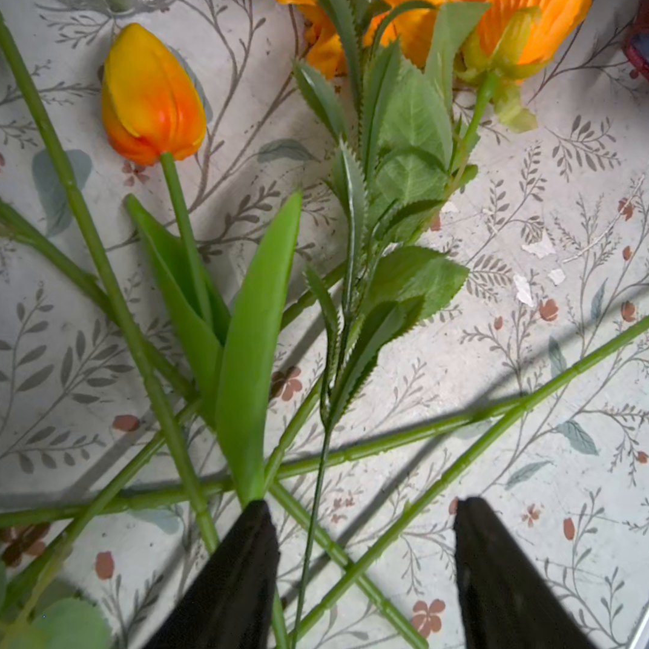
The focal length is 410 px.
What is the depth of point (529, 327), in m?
0.215
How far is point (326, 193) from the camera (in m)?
0.186
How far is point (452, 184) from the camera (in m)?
0.190
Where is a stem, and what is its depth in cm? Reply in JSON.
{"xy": [165, 158], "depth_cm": 14.8}
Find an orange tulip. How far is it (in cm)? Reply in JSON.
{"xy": [153, 108], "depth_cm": 14.1}
